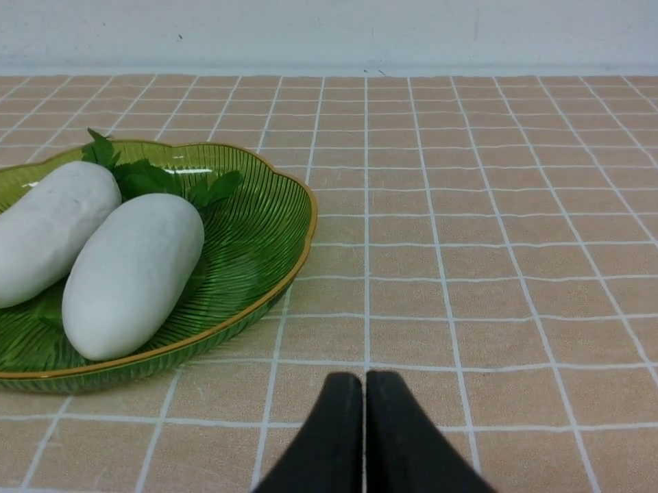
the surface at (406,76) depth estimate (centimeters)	71.8
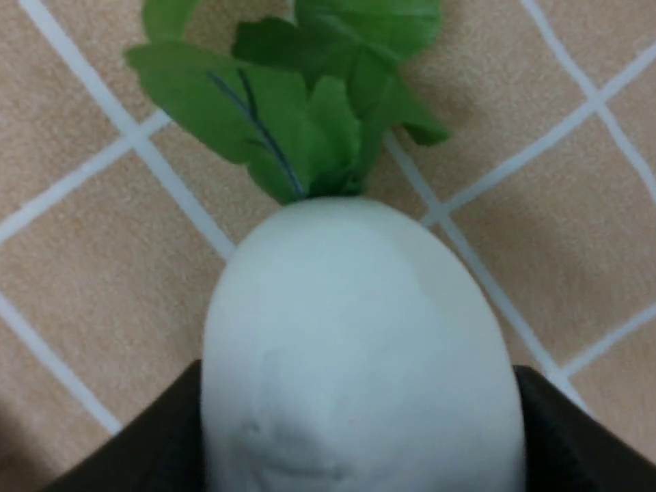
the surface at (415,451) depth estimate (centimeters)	8.1
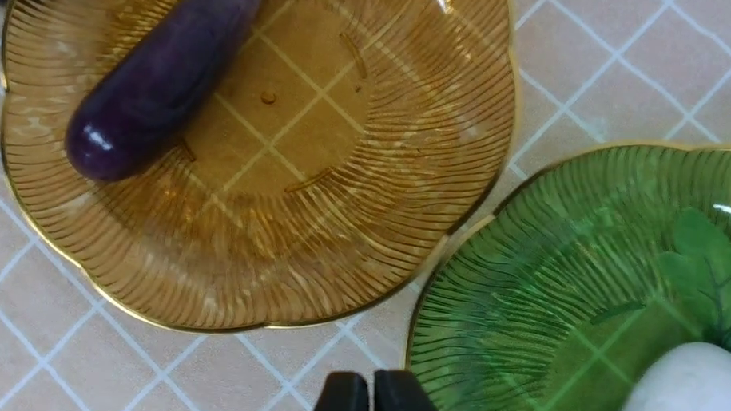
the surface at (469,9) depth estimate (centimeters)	36.7
